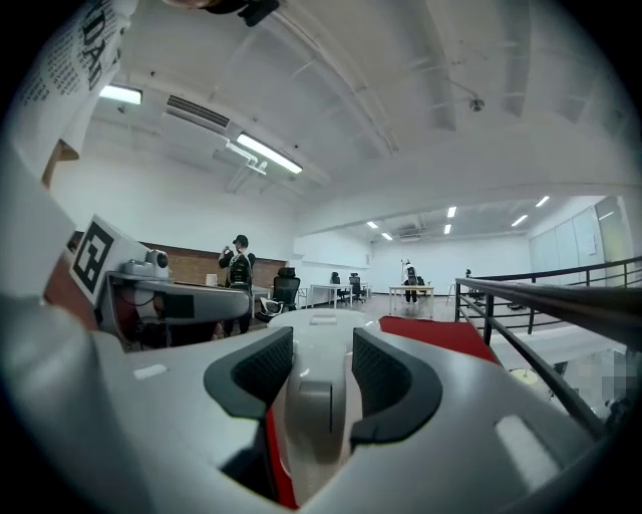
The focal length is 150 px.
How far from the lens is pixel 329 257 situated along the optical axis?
4.979m

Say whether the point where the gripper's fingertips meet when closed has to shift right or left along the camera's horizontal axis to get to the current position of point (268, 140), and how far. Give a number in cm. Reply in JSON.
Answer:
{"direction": "left", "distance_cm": 90.7}

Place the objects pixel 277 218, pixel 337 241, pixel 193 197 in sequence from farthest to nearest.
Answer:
pixel 337 241, pixel 277 218, pixel 193 197

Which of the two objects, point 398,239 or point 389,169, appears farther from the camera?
point 398,239

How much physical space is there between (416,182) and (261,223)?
10.508 ft

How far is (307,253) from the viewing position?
426.5 cm

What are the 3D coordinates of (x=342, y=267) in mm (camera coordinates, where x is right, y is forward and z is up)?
(685, 5668, -521)

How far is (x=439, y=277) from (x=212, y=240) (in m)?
7.083

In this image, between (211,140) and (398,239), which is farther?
(398,239)

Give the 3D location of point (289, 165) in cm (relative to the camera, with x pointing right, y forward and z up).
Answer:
(-56.0, 215.8, 141.4)

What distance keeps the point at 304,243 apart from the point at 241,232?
174.5 centimetres

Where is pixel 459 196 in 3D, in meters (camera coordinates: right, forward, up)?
(1.975, 1.672, 0.842)

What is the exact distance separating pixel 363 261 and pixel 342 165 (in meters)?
4.491

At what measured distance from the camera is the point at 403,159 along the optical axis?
2207 millimetres

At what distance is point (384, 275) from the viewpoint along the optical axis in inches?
233.89

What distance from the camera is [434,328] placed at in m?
0.673

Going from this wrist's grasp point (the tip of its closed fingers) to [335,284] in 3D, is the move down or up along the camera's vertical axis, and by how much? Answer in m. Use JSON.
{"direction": "down", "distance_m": 1.001}

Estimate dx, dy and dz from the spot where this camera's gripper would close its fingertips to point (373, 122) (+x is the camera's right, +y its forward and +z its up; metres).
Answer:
(0.728, 1.632, 1.980)

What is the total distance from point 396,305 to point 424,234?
115.56 inches

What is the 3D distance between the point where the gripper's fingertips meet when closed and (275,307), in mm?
2251

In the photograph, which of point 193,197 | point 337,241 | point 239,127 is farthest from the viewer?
point 337,241

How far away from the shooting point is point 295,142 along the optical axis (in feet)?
7.201

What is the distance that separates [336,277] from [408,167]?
13.121 ft

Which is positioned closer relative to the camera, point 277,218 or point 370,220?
point 370,220

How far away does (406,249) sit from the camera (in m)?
5.730

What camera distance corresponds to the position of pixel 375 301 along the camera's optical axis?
512.0cm

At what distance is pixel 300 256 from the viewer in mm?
4026
